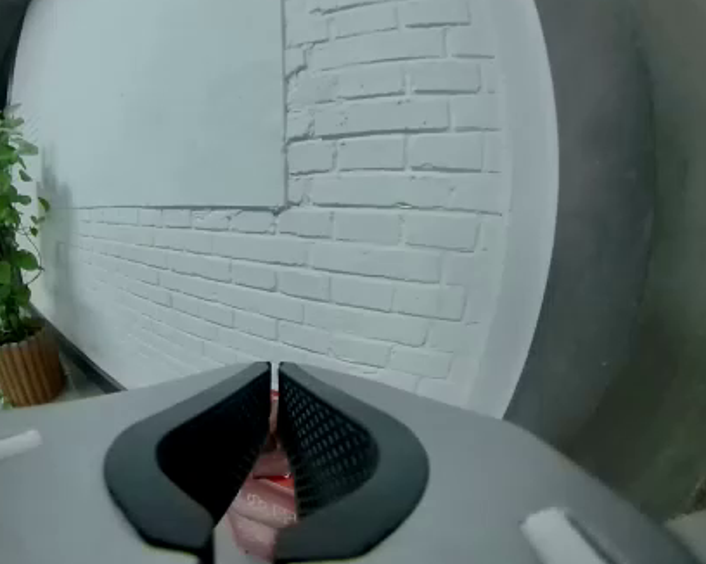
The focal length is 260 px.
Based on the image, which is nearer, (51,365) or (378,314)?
(378,314)

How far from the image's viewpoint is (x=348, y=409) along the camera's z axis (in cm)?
7.9

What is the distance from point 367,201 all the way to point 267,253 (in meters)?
0.23

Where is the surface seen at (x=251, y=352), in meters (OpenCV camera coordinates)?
(-0.238, 0.177, 0.601)

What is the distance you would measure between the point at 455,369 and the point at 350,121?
49.2cm

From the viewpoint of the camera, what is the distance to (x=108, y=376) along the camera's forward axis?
2.916ft

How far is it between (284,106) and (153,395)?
50.4 centimetres

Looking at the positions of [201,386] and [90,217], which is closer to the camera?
[201,386]

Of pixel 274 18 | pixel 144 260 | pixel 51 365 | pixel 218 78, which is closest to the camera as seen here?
pixel 274 18

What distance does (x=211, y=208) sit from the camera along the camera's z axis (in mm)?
508

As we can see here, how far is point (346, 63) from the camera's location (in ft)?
1.23

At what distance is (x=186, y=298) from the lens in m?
0.60

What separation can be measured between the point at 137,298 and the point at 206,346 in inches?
12.45

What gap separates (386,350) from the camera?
521 millimetres

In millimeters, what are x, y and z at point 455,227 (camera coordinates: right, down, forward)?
(175, -87, 440)

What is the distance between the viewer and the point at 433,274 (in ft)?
1.54

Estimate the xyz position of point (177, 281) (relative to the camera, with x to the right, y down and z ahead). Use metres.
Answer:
(-0.461, 0.009, 0.593)

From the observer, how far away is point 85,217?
622 millimetres

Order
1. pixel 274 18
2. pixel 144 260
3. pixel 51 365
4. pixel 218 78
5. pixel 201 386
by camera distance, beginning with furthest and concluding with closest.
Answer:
pixel 51 365, pixel 144 260, pixel 218 78, pixel 274 18, pixel 201 386

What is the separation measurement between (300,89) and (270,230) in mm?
287

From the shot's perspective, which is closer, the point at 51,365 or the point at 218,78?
the point at 218,78

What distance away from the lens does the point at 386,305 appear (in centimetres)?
49.8

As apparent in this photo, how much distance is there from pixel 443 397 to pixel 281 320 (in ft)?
1.21
